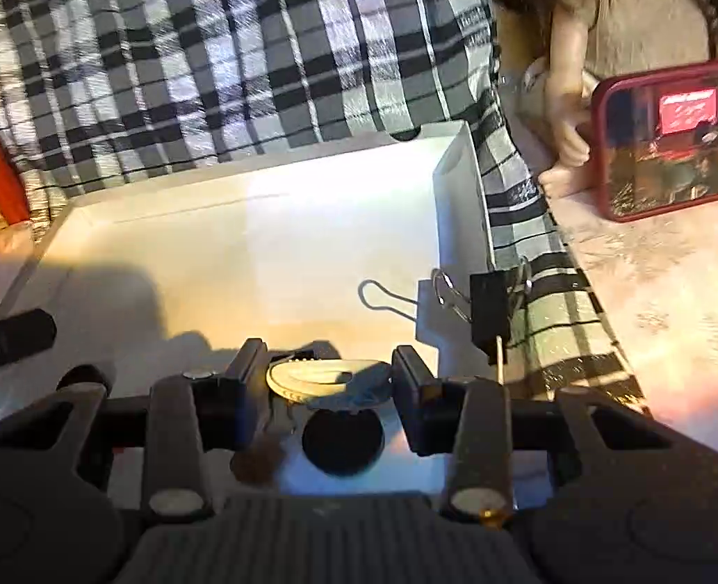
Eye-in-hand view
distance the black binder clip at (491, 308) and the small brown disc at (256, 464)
11.7 cm.

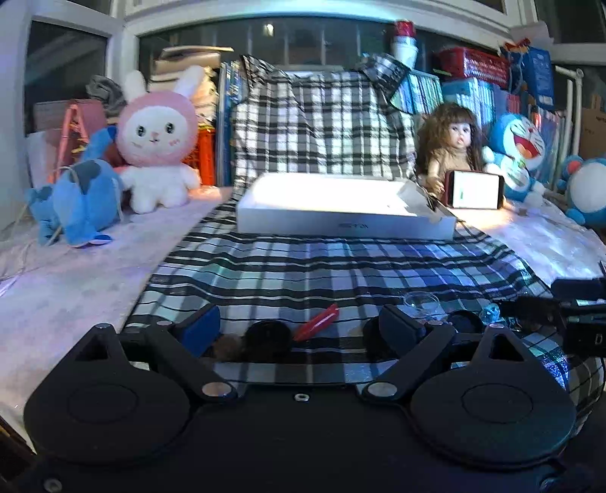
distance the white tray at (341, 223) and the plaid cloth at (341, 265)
7.8 cm.

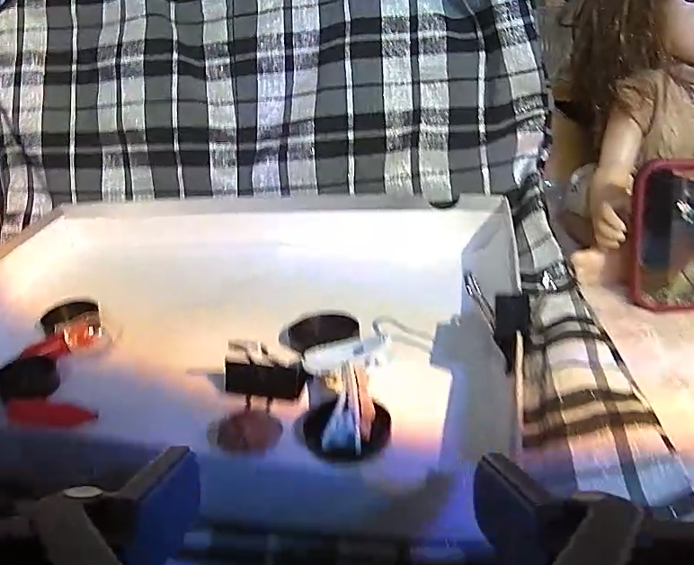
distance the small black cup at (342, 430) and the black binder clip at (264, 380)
5.0 cm.

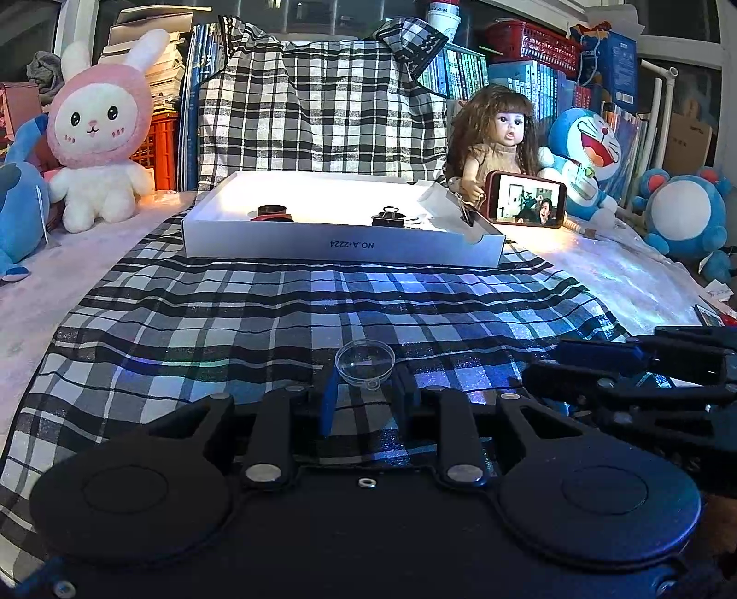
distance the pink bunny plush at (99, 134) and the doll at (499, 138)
59.5 cm.

